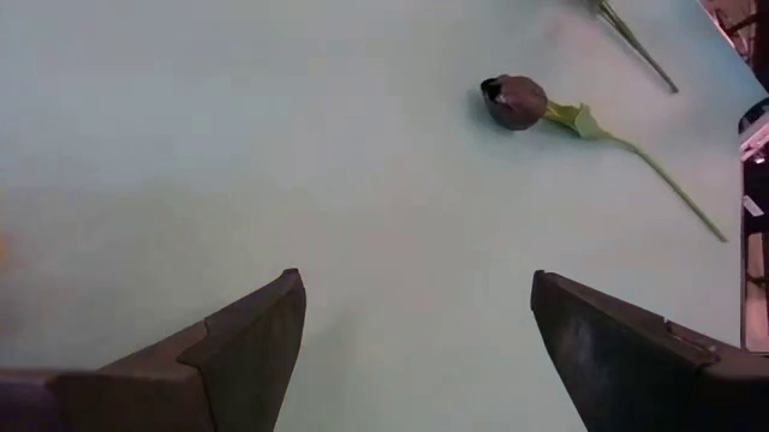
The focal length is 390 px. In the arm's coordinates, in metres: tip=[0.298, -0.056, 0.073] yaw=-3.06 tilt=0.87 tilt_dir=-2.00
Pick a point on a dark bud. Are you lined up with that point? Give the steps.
Dark bud: pixel (514, 99)
Where the gripper would land if it went straight down: (320, 320)
Offset right in the image ≈ 0.110 m
Offset up in the image ≈ 0.143 m
Image right, in the arm's axes = (cos(yaw), sin(yaw)) = (cos(-3.06), sin(-3.06)) = (-0.997, -0.082)
Image up, in the arm's axes = (-sin(yaw), cos(yaw)) = (0.082, -0.997)
Move = offset right · image right + offset up · image up = 0.110 · (-0.997, -0.082) + 0.143 · (0.082, -0.997) = (-0.098, -0.152) m
Target = tip + move = (0.298, -0.056) + (-0.098, -0.152) = (0.200, -0.208) m
Distance to move = √((-0.098)² + (-0.152)²) = 0.181 m
Lined up (within 0.02 m)? 0.181 ≥ 0.02, so no
